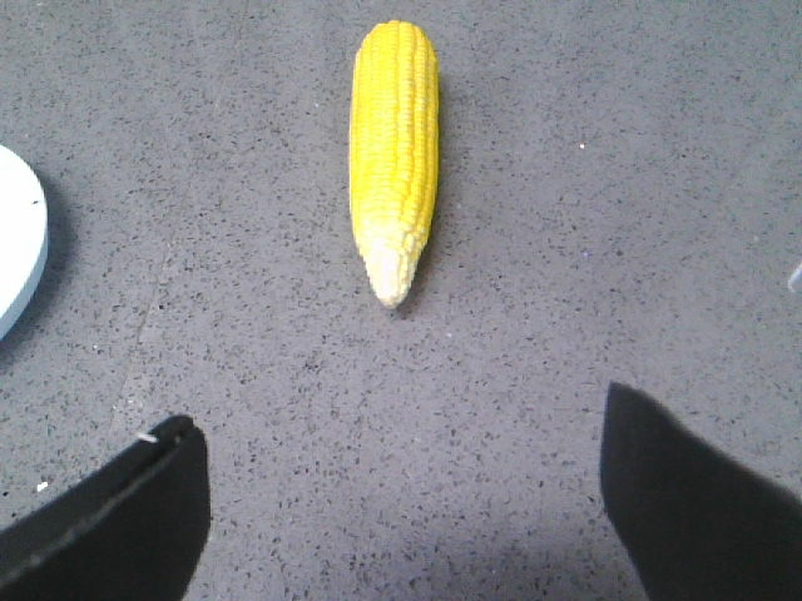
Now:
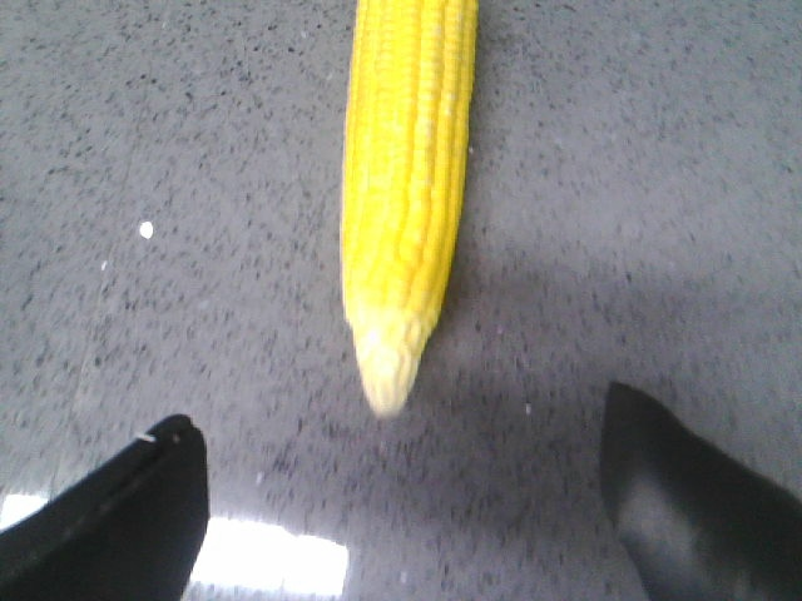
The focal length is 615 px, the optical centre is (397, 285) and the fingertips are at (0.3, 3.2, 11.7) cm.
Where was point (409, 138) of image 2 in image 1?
[394, 121]
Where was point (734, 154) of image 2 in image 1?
[641, 150]
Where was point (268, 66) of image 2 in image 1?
[292, 123]
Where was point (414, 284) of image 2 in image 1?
[405, 206]
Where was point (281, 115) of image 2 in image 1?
[302, 149]
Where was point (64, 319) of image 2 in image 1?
[136, 280]
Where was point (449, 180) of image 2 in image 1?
[426, 149]
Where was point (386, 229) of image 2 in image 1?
[382, 174]
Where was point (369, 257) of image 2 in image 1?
[370, 192]
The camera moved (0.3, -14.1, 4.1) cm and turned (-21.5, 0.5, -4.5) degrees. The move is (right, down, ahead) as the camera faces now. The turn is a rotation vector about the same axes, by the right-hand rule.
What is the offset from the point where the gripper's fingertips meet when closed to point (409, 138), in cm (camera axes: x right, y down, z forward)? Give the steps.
Match in image 1: (394, 121)
Lens distortion: small
Corrected for the turn = (394, 121) rotated by (21.5, -0.5, 4.5) degrees = (413, -169)
Disparity in y = -169 - 138 = -307 px
Pixels from centre = -169 - 285 = -454 px
Depth = (focal length * move down - pixels from centre * move ahead) / disparity = (615 * (-14.1) - (-454) * 4.1) / (-307) = (-8671.5 - (-1861.4)) / (-307) = -6810.1 / (-307) = 22.2 cm
Right of the camera = (x - centre x) * depth / focal length = (409 - 397) * 22.2 / 615 = 0.4 cm
Down from the camera = (y - centre y) * depth / focal length = (138 - 285) * 22.2 / 615 = -5.3 cm
Offset = (right, down, depth) - fingertips = (0.4, -5.3, 22.2) - (0.3, 3.2, 11.7) = (0.1, -8.5, 10.5) cm
Between the fingers? no
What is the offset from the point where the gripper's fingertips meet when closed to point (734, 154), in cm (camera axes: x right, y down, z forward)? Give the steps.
Match in image 1: (641, 150)
Lens distortion: small
Corrected for the turn = (641, 150) rotated by (21.5, -0.5, 4.5) degrees = (697, -102)
Disparity in y = -102 - 154 = -256 px
Pixels from centre = -102 - 285 = -387 px
Depth = (focal length * move down - pixels from centre * move ahead) / disparity = (615 * (-14.1) - (-387) * 4.1) / (-256) = (-8671.5 - (-1586.7)) / (-256) = -7084.8 / (-256) = 27.7 cm
Right of the camera ≈ 15.0 cm
Down from the camera ≈ -5.8 cm
Offset = (right, down, depth) - fingertips = (15.0, -5.8, 27.7) - (0.3, 3.2, 11.7) = (14.7, -9.0, 16.0) cm
Between the fingers? no
